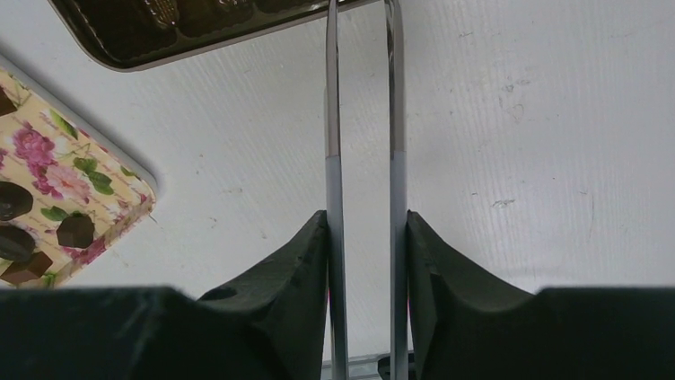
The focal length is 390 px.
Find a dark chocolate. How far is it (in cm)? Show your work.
Position in the image: (76, 227)
Edge pixels: (75, 215), (75, 247)
Apparent span = 247 - 215 = 32 px
True span ≈ 2.7 cm
Distance = focal length · true span / apparent span = 390 · 2.7 / 32 = 32.9 cm
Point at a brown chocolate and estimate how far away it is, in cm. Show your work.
Position in the image: (11, 196)
Edge pixels: (12, 182), (12, 219)
Apparent span = 219 - 182 = 37 px
True span ≈ 3.0 cm
Distance = focal length · true span / apparent span = 390 · 3.0 / 37 = 31.6 cm
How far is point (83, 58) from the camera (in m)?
0.26
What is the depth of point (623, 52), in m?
0.23
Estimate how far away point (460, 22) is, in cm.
22.9
